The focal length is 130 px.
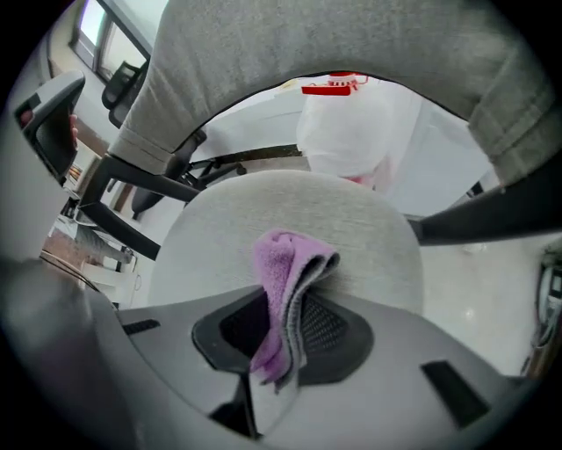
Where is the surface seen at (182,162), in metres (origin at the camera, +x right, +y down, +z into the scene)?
(-0.441, -0.254, 0.462)

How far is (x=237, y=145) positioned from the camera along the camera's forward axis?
0.846 m

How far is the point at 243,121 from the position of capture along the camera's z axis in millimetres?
685

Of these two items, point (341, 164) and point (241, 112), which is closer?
point (341, 164)

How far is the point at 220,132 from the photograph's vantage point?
0.774 metres

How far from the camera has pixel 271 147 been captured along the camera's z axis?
837mm

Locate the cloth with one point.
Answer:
(286,286)

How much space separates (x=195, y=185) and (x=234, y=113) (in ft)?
1.770

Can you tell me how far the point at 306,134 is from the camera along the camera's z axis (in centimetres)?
31.9

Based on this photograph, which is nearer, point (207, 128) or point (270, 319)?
point (270, 319)

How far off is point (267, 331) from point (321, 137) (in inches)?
15.52

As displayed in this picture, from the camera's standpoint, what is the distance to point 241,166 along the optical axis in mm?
895

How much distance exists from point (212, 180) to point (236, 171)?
0.188 metres

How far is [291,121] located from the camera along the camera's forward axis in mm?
633

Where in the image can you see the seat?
(281,219)

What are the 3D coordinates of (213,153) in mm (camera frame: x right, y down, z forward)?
(-582, -559, 952)

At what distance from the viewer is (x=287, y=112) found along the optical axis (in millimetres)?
594

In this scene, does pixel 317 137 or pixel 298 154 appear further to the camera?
pixel 298 154

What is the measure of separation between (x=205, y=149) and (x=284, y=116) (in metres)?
0.722
